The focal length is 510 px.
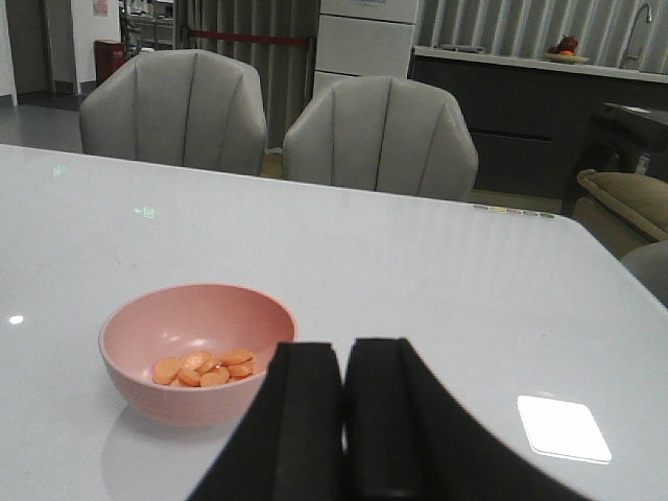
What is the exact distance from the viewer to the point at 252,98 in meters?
1.316

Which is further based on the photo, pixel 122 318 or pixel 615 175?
pixel 615 175

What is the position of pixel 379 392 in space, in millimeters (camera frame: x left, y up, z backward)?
(-9, -29, -98)

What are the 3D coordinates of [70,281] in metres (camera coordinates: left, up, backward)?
(0.263, -0.043, -0.522)

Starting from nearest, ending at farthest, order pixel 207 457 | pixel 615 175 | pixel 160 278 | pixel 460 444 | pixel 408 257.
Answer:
pixel 460 444 → pixel 207 457 → pixel 160 278 → pixel 408 257 → pixel 615 175

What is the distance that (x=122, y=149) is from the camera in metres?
1.352

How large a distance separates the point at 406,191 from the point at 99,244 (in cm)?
85.1

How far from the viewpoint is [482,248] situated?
0.723m

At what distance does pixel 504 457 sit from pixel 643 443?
399 mm

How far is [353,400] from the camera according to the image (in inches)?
3.82

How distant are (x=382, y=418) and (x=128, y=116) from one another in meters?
1.405

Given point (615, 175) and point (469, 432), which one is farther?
point (615, 175)

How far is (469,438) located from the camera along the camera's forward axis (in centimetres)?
8.1

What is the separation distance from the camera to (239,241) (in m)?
0.658

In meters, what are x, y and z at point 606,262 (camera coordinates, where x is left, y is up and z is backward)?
(-0.387, -0.033, -0.726)

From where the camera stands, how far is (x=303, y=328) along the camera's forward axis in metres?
0.485

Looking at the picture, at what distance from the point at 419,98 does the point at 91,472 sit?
1.158 meters

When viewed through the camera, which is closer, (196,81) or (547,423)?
(547,423)

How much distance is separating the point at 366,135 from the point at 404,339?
4.077 feet

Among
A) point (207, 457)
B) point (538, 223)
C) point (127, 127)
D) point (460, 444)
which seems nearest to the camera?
point (460, 444)

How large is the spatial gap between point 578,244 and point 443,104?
608 millimetres

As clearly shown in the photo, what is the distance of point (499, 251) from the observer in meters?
0.721

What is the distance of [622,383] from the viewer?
46.2cm
